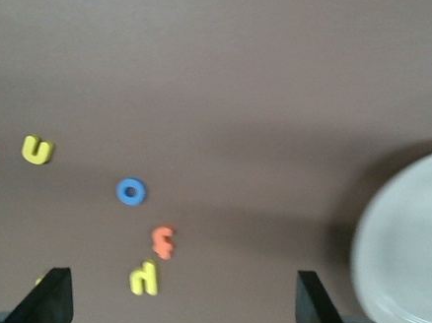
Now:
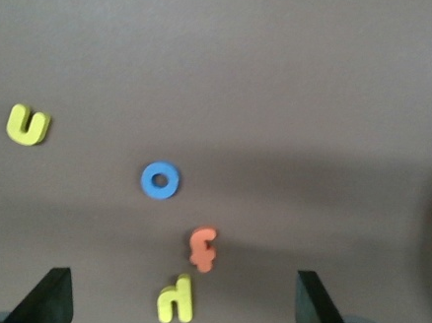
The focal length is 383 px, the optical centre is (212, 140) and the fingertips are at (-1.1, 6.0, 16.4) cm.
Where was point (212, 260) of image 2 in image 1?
[169, 250]
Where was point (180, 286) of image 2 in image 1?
[147, 268]
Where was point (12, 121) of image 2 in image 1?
[26, 147]
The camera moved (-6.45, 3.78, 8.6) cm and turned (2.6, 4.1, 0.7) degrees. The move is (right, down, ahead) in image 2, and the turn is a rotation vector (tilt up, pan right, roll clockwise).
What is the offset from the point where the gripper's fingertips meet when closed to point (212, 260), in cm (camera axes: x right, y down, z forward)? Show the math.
Match in image 1: (169, 250)
Lens distortion: small
With the camera's turn undone = (169, 250) rotated by (-2.6, -4.1, -0.7) degrees = (142, 271)
Parallax in x = 142 - 212 = -70 px
Pixels from centre = 142 - 212 = -70 px
Depth = (focal length * move right - pixels from centre * move ahead) / parallax = (383 * (-6.45) - (-70) * 8.6) / (-70) = (-2470.35 - (-602)) / (-70) = -1868.35 / (-70) = 26.7 cm
Right of the camera = (x - centre x) * depth / focal length = (212 - 212) * 26.7 / 383 = 0.0 cm
Down from the camera = (y - centre y) * depth / focal length = (260 - 140) * 26.7 / 383 = 8.4 cm
From the fingertips = (right, down, depth) - fingertips = (0.0, 8.4, 26.7) - (-1.1, 6.0, 16.4) = (1.1, 2.4, 10.3) cm
Between the fingers? no
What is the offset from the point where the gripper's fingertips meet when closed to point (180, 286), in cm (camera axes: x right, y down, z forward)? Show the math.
Match in image 1: (147, 268)
Lens distortion: small
With the camera's turn undone = (147, 268) rotated by (-2.6, -4.1, -0.7) degrees = (119, 291)
Parallax in x = 119 - 180 = -61 px
Pixels from centre = 119 - 212 = -93 px
Depth = (focal length * move right - pixels from centre * move ahead) / parallax = (383 * (-6.45) - (-93) * 8.6) / (-61) = (-2470.35 - (-799.8)) / (-61) = -1670.55 / (-61) = 27.4 cm
Right of the camera = (x - centre x) * depth / focal length = (180 - 212) * 27.4 / 383 = -2.3 cm
Down from the camera = (y - centre y) * depth / focal length = (286 - 140) * 27.4 / 383 = 10.4 cm
From the fingertips = (right, down, depth) - fingertips = (-2.3, 10.4, 27.4) - (-1.1, 6.0, 16.4) = (-1.2, 4.4, 11.0) cm
Between the fingers? no
